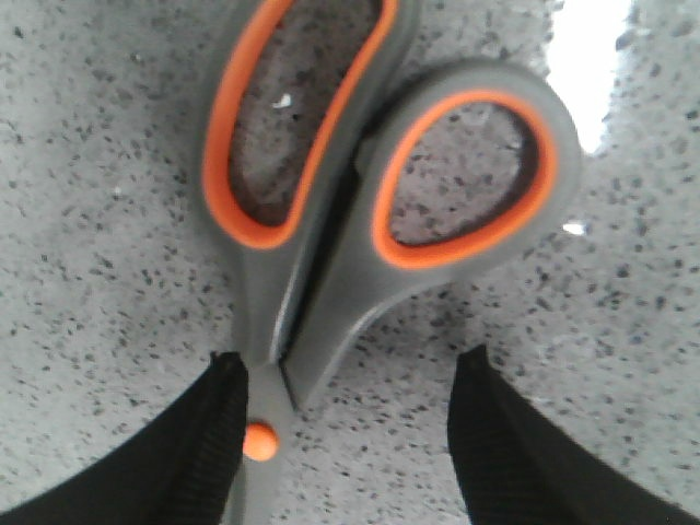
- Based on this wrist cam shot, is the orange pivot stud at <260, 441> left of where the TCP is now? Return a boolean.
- true
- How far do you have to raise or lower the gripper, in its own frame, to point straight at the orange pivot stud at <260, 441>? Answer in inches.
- It's 0.9in down.
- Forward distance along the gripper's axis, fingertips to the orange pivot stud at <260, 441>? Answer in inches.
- Roughly 0.5in.
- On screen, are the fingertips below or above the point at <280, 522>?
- In the frame, the fingertips are above the point at <280, 522>.
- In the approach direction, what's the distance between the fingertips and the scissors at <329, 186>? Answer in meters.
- About 0.011m along the axis.
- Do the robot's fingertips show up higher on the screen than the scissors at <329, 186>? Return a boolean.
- False.
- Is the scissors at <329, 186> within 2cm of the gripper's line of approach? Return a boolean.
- false
